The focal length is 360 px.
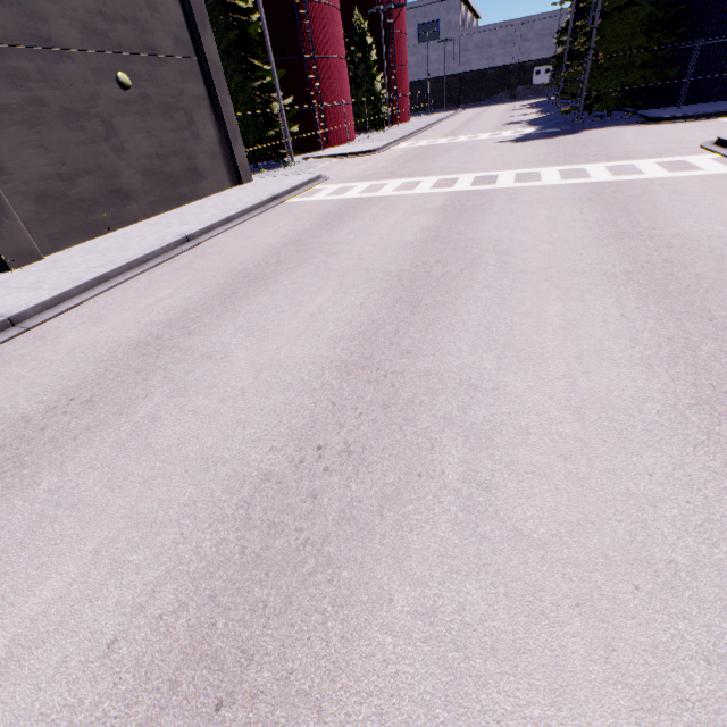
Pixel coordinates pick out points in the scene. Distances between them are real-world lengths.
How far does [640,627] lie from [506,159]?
17.9 meters

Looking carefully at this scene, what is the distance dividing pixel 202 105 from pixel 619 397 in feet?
62.9

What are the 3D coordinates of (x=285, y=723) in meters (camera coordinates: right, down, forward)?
(-0.43, 2.00, 2.02)

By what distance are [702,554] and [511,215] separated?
8.54 m

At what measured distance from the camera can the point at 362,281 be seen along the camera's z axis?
6.96 m

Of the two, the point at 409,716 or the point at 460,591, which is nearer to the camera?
the point at 409,716

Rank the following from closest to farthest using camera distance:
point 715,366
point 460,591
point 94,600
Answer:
point 460,591
point 94,600
point 715,366

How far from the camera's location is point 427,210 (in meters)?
10.6

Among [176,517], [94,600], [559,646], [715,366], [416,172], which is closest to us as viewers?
[559,646]

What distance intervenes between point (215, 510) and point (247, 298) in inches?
184

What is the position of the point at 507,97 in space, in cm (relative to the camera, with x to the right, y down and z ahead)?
(2629, -4873, 6650)

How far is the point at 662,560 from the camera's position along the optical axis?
95.8 inches

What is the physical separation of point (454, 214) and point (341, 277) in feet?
15.2

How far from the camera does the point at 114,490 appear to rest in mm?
3541

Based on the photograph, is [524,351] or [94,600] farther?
[524,351]

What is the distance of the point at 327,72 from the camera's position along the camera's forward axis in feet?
94.6

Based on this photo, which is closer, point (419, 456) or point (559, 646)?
point (559, 646)

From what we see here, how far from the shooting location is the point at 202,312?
6.71 meters

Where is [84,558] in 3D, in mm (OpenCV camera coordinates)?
(-2294, 1603, 2990)

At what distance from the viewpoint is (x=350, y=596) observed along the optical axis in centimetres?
250

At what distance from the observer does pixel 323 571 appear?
2.66 metres

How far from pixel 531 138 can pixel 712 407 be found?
893 inches

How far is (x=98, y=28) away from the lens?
38.1 ft
